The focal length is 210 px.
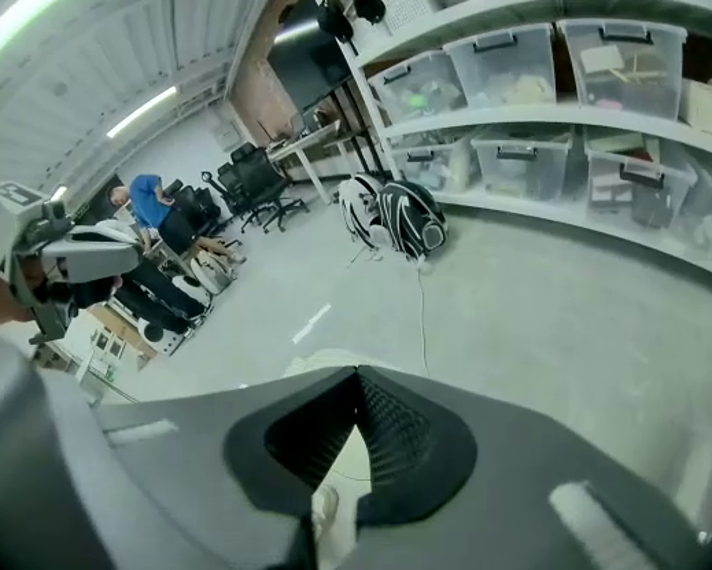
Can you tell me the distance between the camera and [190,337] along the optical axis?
63.66 inches

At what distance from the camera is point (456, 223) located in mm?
1139

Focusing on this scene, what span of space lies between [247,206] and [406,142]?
2819 mm

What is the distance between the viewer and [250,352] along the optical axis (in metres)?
1.159

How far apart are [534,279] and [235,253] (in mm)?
2665

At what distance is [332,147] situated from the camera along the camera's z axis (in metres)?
2.341

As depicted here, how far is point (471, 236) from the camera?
1018mm

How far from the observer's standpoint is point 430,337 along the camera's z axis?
2.568 ft

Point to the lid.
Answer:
(335, 480)

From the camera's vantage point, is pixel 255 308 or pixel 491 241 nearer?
pixel 491 241

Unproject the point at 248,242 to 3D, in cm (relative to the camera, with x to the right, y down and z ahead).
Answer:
(-148.5, -57.0, 264.0)

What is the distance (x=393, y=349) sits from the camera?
2.682 feet

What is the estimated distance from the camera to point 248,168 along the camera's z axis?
2.284 metres

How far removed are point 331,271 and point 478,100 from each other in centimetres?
121.5

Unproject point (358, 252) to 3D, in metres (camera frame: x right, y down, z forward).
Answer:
(0.018, -0.220, 1.365)

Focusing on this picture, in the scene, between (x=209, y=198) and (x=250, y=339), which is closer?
(x=250, y=339)

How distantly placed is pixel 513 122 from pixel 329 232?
1.485 meters

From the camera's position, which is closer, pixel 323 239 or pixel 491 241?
pixel 491 241
